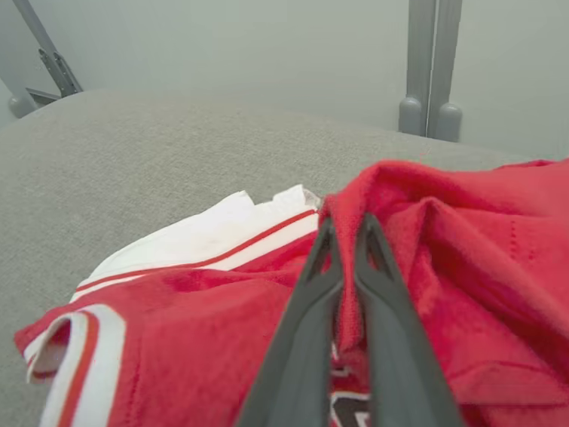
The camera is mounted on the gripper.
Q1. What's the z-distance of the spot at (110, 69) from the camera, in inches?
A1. 40.1 in

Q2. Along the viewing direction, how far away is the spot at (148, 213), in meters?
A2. 0.303 m

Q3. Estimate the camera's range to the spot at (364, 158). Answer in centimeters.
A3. 31.6 cm

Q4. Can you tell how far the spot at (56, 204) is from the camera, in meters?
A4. 0.337 m

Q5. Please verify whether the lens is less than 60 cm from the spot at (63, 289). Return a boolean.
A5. true

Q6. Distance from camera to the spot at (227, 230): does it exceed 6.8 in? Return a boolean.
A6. true

